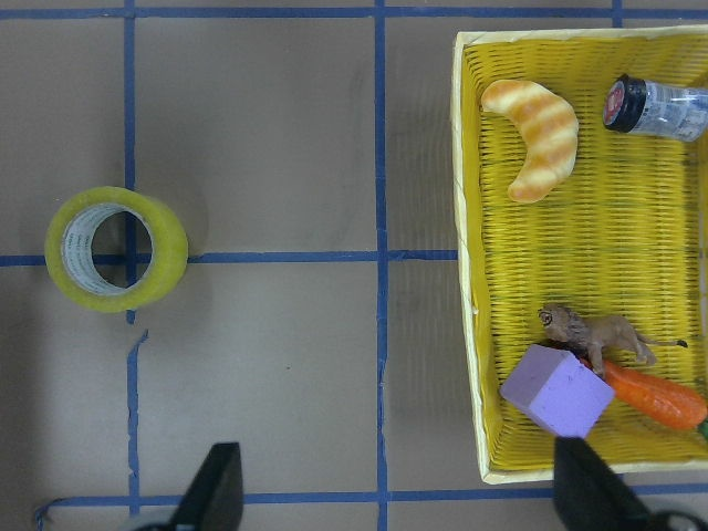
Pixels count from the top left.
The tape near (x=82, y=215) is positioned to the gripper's left.
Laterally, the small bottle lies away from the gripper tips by 0.234 meters to the right.
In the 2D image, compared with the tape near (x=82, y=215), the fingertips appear lower.
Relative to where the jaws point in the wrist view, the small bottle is 0.168 meters up.
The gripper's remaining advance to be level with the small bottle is 0.309 meters.
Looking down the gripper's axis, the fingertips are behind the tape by 0.296 meters.
